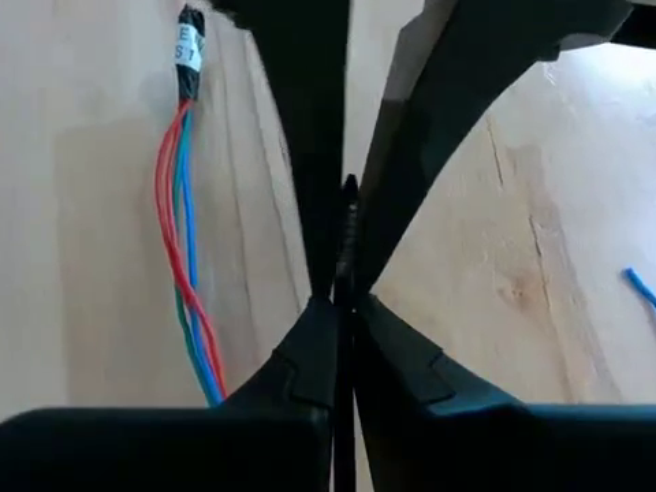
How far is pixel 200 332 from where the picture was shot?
0.506 feet

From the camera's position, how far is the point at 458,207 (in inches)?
6.86

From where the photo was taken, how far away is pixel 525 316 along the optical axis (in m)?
0.164

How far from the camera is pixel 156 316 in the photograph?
0.155 m

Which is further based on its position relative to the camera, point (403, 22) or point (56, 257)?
point (403, 22)

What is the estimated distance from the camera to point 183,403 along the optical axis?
14.7cm

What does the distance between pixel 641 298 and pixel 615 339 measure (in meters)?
0.020

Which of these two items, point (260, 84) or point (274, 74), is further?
point (260, 84)

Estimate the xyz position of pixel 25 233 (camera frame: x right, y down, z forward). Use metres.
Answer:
(-0.112, -0.005, 0.160)

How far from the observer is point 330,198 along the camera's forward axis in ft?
0.305

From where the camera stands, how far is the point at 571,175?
181mm

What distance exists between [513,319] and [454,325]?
22 mm

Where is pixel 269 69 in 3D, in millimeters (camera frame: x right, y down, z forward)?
(-11, -32, 80)

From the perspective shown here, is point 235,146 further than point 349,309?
Yes

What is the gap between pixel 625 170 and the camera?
0.603 feet

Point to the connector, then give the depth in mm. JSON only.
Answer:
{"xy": [190, 44], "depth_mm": 179}

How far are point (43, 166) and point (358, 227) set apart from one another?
14.2 centimetres
